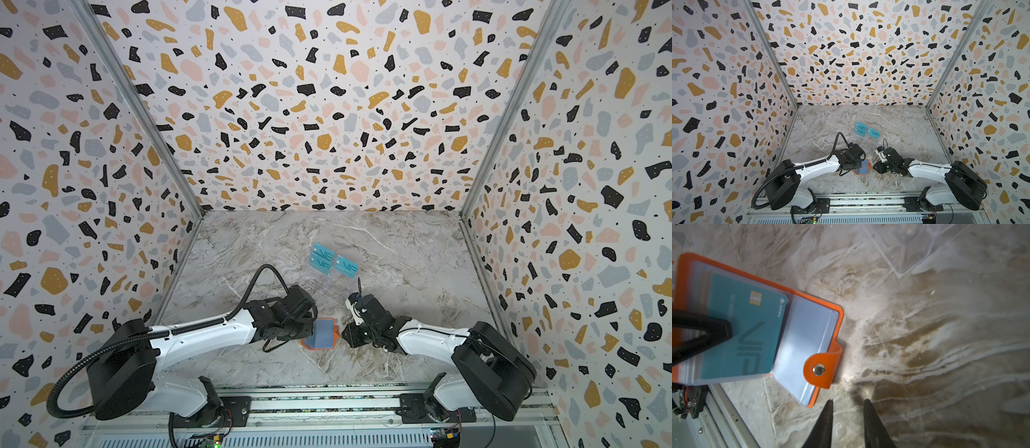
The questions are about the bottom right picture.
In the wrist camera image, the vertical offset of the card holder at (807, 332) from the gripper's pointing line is 32 millimeters up.
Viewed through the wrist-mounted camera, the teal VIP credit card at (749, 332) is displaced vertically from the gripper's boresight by 35 millimeters up.
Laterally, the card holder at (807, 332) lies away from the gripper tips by 41 millimeters to the left.
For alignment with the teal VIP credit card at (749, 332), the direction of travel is left.
